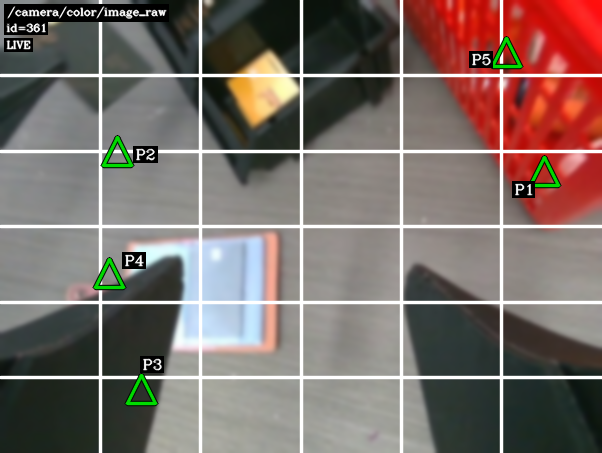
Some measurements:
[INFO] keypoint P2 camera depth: 472 millimeters
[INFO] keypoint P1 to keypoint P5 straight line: 76 millimeters
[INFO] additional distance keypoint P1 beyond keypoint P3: 138 millimeters
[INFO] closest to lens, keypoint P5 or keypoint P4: keypoint P5
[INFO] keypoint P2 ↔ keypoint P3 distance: 413 millimeters
